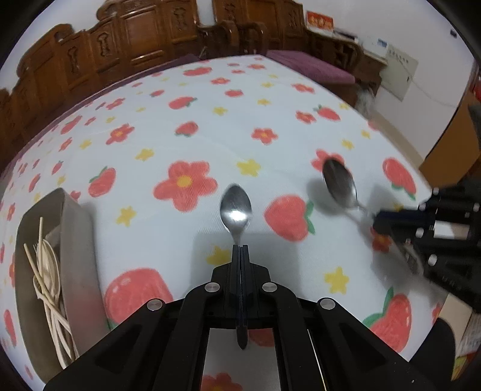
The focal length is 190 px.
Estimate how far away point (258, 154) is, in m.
0.221
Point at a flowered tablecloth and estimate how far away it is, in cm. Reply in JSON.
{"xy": [186, 138], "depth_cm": 23.7}
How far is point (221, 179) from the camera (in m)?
0.200
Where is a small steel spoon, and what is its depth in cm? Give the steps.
Location: (236, 210)
Opposite edges: (220, 207), (249, 220)
Size in pixels = sqrt((249 - 220)**2 + (220 - 207)**2) = 32 px
Real size ~ 2.9 cm
Distance = focal length * real size / size in pixels = 190 * 2.9 / 32 = 17.2 cm
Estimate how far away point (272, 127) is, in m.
0.251
